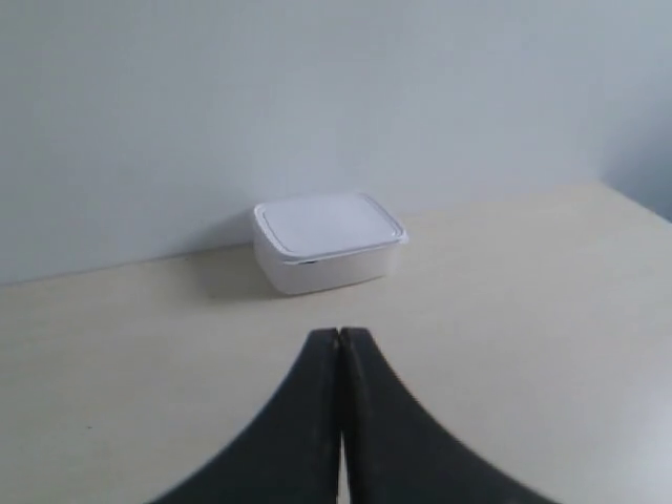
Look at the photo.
I'm trying to figure out if the point at (18,440) or the white container @ (326,239) is closer to the camera. Which? the point at (18,440)
what is distance between the white container @ (326,239) and the point at (18,440) about 36.3 cm
Between the point at (258,379) and the point at (114,263), which is further from where the shot was taken? the point at (114,263)
Could you estimate how far the point at (579,189) is from the camera? about 102.9 cm
Which one is closer up, the point at (287,99) or the point at (91,397)? the point at (91,397)
